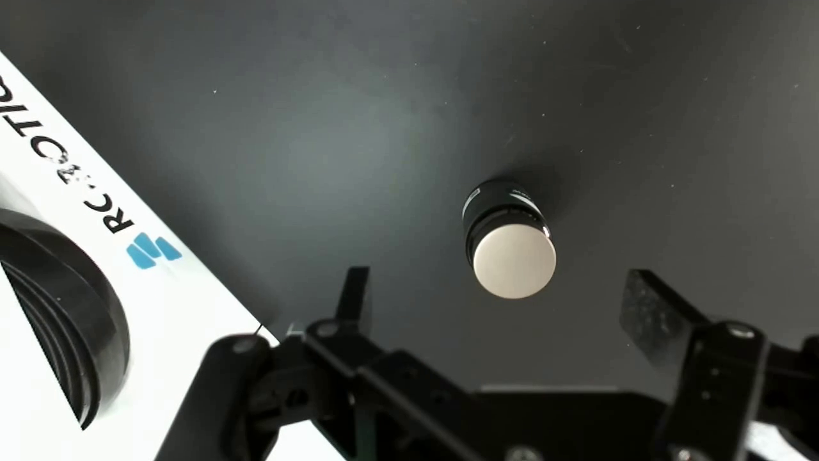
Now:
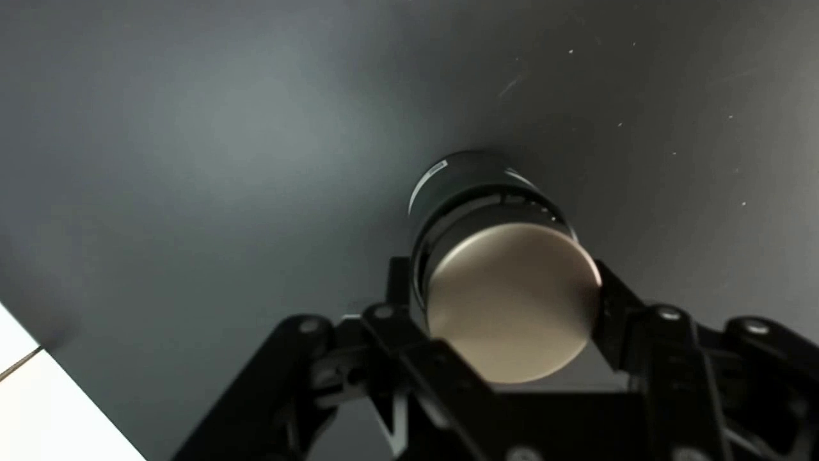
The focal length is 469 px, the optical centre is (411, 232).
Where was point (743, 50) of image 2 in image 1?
[649, 97]
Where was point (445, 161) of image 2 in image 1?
[479, 189]
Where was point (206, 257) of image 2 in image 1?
[348, 261]
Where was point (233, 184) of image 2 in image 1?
[359, 217]
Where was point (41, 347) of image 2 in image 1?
[261, 324]
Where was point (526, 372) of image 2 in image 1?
[523, 292]
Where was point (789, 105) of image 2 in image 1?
[686, 124]
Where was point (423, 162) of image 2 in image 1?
[466, 190]
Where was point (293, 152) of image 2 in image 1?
[391, 195]
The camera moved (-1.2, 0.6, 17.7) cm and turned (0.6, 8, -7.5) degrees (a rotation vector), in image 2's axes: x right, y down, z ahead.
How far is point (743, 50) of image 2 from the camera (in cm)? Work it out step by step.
Same point in image 1: (649, 97)
Lens distortion: small
Without the rotation = (649, 97) rotated by (-0.6, -8, 7.5) degrees = (585, 136)
Parallax in x = 585 − 743 = -158 px
Pixels from centre = 585 − 411 = 174 px
Depth = (focal length × move right − pixels from centre × move ahead) / parallax = (469 × (-1.2) − 174 × 17.7) / (-158) = (-562.8 − 3079.8) / (-158) = -3642.6 / (-158) = 23.1 cm
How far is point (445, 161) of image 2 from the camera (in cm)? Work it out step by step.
Same point in image 1: (479, 189)
Lens distortion: small
Without the rotation = (479, 189) rotated by (-0.6, -8, 7.5) degrees = (418, 199)
Parallax in y = 199 − 161 = 38 px
Pixels from centre = 199 − 232 = -33 px
Depth = (focal length × move down − pixels from centre × move ahead) / parallax = (469 × 0.6 − (-33) × 17.7) / 38 = (281.4 − (-584.1)) / 38 = 865.5 / 38 = 22.8 cm
